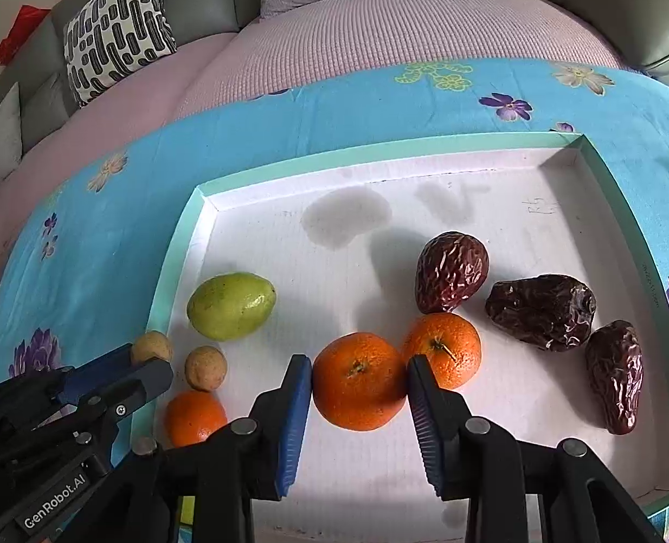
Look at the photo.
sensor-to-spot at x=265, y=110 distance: 32.2 centimetres
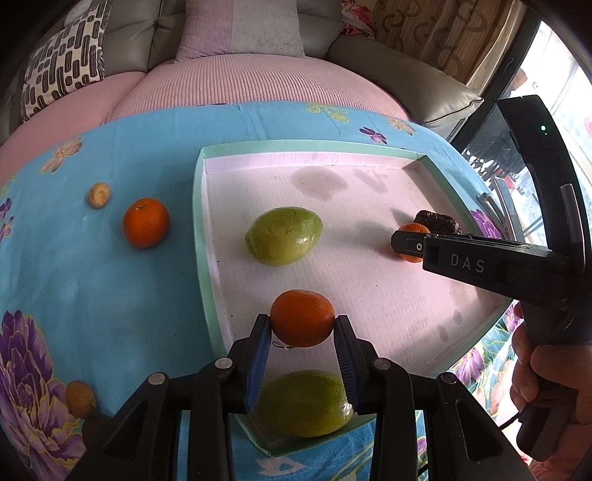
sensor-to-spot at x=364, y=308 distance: 16.2 centimetres
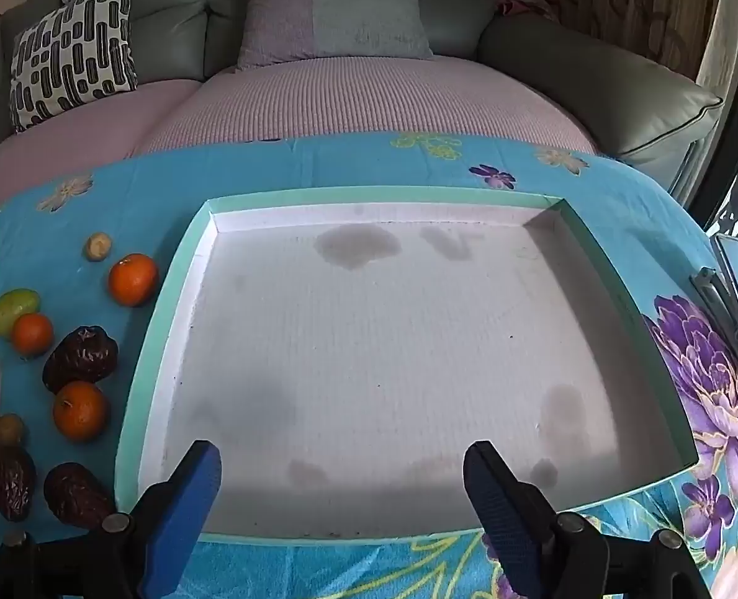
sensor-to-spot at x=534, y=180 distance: 36.4 centimetres
